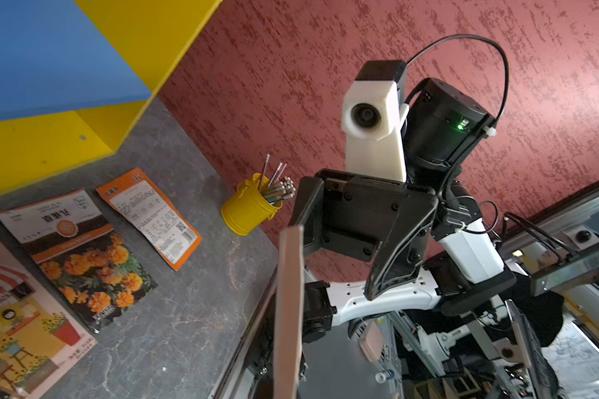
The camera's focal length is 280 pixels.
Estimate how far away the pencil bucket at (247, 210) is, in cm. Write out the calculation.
Real size ≈ 8.8 cm
Edge pixels: (236, 190), (260, 223)
Size in the image = √((260 − 236)² + (223 − 190)²) = 41 px
Distance from the camera = focal length × real size ÷ size in the image = 280 × 8.8 ÷ 41 = 60.1 cm
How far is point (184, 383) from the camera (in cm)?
39.5
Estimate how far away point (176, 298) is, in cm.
45.5
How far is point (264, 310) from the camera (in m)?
0.600
